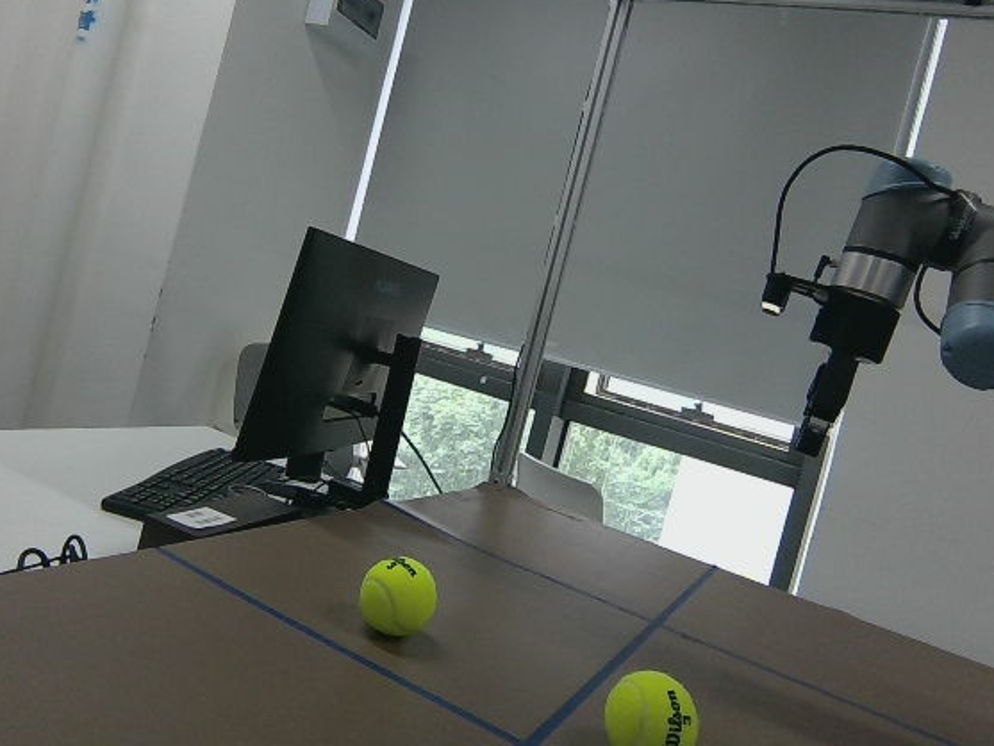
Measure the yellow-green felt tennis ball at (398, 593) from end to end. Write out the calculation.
Real size ≈ 6.5 cm
Edge pixels: (398, 557), (398, 636)
Size in pixels = 636 − 557 = 79 px
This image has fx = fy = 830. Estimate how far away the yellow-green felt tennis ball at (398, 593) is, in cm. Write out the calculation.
Distance = focal length × real size / size in pixels = 830 × 6.5 / 79 = 68.3 cm
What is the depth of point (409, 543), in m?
1.014
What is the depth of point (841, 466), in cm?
232.8
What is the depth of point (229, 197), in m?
2.490
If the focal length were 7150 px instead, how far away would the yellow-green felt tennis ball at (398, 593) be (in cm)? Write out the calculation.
Distance = focal length × real size / size in pixels = 7150 × 6.5 / 79 = 588.3 cm
